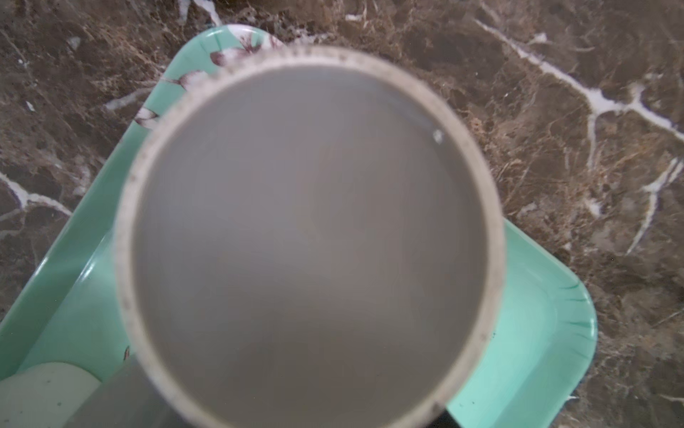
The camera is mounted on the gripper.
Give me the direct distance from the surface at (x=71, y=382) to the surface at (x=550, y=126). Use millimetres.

350 mm

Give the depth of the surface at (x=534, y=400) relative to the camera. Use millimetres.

156 mm

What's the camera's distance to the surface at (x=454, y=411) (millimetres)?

163 mm

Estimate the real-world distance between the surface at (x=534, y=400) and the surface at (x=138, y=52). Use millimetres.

339 mm

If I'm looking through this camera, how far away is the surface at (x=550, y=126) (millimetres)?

164 mm

